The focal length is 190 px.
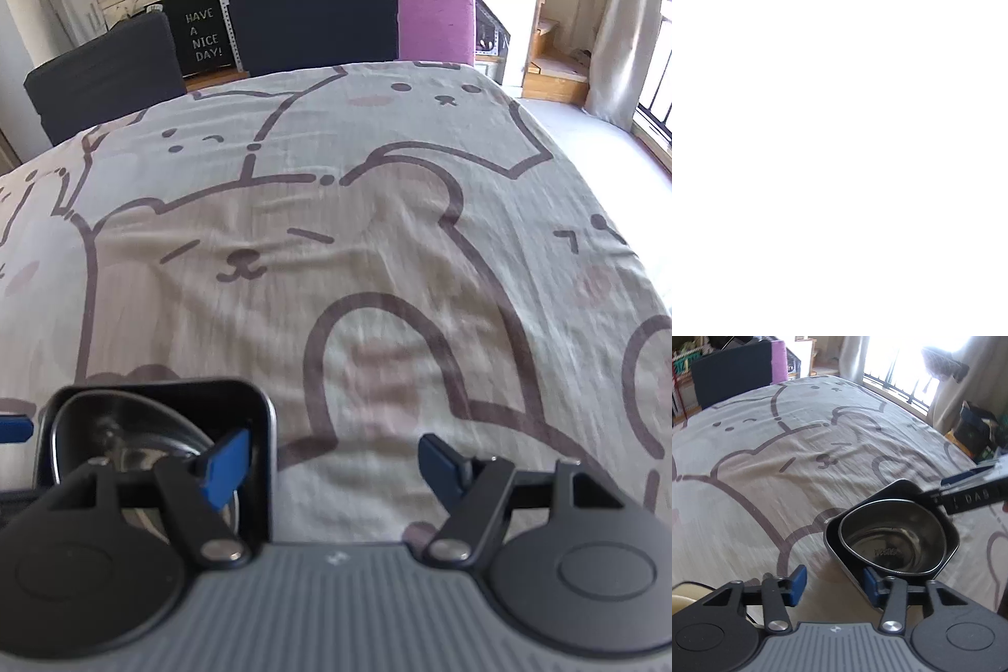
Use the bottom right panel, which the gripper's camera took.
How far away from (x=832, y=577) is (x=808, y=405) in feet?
1.194

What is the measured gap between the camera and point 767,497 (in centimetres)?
23.8

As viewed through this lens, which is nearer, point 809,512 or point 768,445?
point 809,512

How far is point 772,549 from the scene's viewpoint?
0.201 meters

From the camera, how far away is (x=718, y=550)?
18.7 cm

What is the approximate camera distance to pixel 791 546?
206 mm

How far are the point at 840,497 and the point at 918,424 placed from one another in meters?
0.317

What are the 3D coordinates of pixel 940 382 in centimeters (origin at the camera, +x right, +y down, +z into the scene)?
(107.2, -133.8, 156.3)

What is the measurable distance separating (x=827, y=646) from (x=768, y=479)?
24.2 centimetres

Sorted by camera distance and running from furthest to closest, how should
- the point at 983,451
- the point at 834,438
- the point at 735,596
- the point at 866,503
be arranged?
the point at 983,451 → the point at 834,438 → the point at 866,503 → the point at 735,596

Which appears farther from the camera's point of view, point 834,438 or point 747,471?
point 834,438

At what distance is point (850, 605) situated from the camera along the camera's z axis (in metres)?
0.179

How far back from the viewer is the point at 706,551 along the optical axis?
18.3cm

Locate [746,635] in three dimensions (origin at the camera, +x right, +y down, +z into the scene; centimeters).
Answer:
(-3.0, 4.2, 4.6)

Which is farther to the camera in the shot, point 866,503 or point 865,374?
point 865,374

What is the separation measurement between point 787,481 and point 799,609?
0.167 metres

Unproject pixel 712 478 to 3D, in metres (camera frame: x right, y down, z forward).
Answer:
(-0.190, -0.044, 0.243)

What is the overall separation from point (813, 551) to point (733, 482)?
0.151m

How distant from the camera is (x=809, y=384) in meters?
0.467

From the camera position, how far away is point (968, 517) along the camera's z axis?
0.918 feet

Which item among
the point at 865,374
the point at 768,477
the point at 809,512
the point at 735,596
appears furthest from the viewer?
the point at 865,374

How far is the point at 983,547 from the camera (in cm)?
25.0

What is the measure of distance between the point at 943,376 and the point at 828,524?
1.795 m
